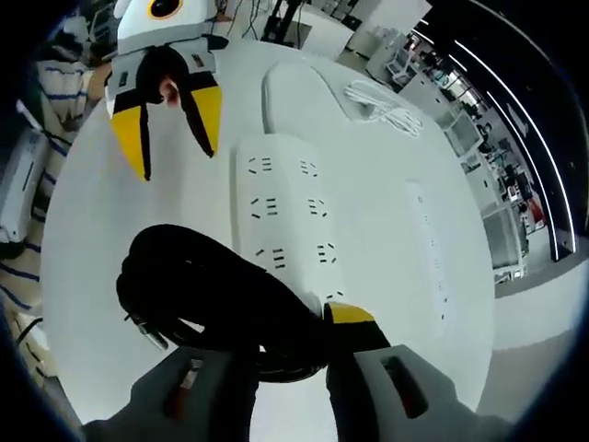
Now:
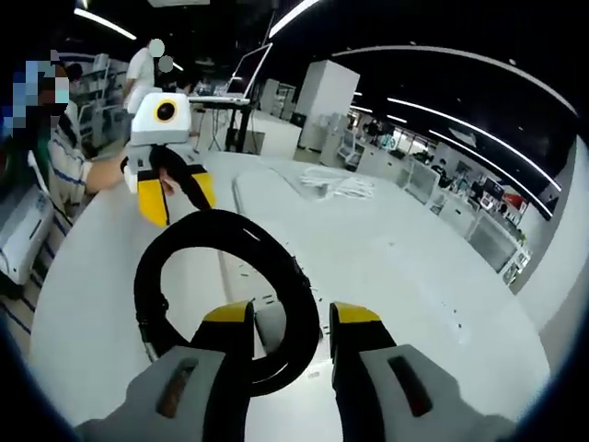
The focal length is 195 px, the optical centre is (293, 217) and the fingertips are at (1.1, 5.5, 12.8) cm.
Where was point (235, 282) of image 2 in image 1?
[244, 223]
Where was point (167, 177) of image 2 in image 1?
[170, 81]
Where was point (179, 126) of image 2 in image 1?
[186, 20]
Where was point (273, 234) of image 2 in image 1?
[297, 156]
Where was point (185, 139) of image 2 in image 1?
[198, 33]
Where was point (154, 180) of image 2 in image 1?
[132, 107]
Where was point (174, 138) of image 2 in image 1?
[180, 35]
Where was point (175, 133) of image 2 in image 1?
[181, 28]
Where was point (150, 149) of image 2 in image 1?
[143, 55]
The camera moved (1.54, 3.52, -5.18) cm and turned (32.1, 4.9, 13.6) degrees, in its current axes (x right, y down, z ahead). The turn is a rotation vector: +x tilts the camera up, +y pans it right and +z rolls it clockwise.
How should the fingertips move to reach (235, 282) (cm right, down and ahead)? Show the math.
Same point in image 1: (244, 223)
Lens distortion: small
Without the rotation = (244, 223) rotated by (-32.1, -4.9, -13.6) degrees = (231, 367)
Disparity in y = 367 - 282 = 85 px
Pixels from centre = 367 - 217 = 150 px
Depth = (focal length · move down - pixels from centre · move ahead) / disparity = (195 · 3.52 - 150 · (-5.18)) / 85 = (686.4 - (-777)) / 85 = 1463.4 / 85 = 17.2 cm
Right of the camera ≈ -5.5 cm
Down from the camera ≈ 6.1 cm
From the fingertips = (right, down, depth) - fingertips = (-5.5, 6.1, 17.2) - (1.1, 5.5, 12.8) = (-6.6, 0.6, 4.4) cm
Between the fingers? no
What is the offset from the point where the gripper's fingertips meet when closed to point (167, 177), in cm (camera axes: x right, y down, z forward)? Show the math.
Same point in image 1: (170, 81)
Lens distortion: too large to triangulate
Estimated depth ≈ 19.3 cm
Right of the camera ≈ -15.1 cm
Down from the camera ≈ -4.8 cm
From the fingertips = (right, down, depth) - fingertips = (-15.1, -4.8, 19.3) - (1.1, 5.5, 12.8) = (-16.2, -10.3, 6.5) cm
Between the fingers? no
